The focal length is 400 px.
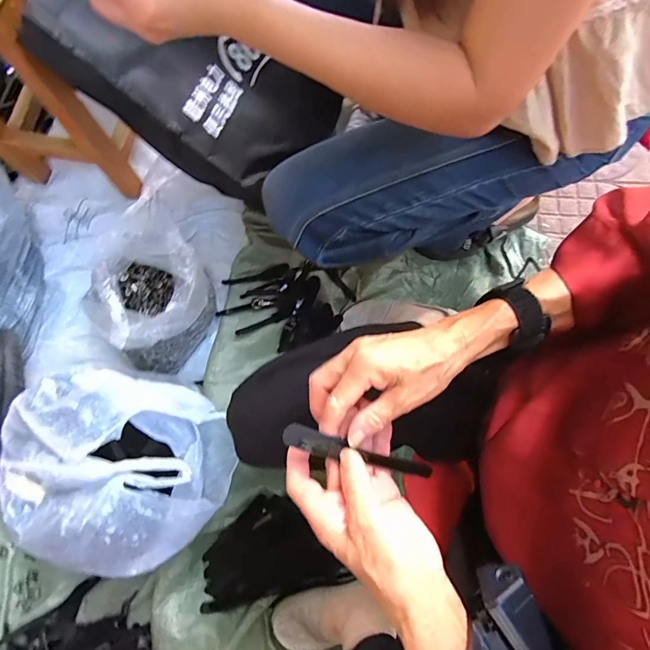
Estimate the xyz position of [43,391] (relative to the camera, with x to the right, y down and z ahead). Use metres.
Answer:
(-0.388, 0.091, 0.553)

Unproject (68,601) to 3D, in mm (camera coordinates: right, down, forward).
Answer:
(-399, 431, 625)

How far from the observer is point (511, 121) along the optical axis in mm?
432

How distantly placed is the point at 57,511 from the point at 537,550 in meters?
0.571

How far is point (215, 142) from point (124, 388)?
1.240 feet

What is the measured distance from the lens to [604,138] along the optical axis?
0.441 metres

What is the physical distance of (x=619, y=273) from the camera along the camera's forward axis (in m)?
0.295

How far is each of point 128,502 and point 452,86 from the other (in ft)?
1.930

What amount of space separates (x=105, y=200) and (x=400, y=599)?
33.34 inches

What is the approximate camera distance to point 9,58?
484 mm

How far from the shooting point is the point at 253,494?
2.116ft

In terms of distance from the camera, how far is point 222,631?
57.1 cm

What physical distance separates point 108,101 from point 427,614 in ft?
2.192

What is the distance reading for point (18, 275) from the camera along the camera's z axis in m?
0.687

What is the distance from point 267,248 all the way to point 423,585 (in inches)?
22.61

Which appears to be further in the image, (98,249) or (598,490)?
(98,249)

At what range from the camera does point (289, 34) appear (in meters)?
0.313

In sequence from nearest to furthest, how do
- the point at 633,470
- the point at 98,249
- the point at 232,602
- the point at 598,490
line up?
the point at 633,470 → the point at 598,490 → the point at 232,602 → the point at 98,249

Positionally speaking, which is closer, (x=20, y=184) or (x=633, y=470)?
(x=633, y=470)

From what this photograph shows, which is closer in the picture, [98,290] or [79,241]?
[98,290]

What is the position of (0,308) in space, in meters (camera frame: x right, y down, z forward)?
(-0.529, -0.028, 0.655)

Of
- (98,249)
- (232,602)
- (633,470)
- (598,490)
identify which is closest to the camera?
(633,470)

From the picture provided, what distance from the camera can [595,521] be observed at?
26.6 centimetres
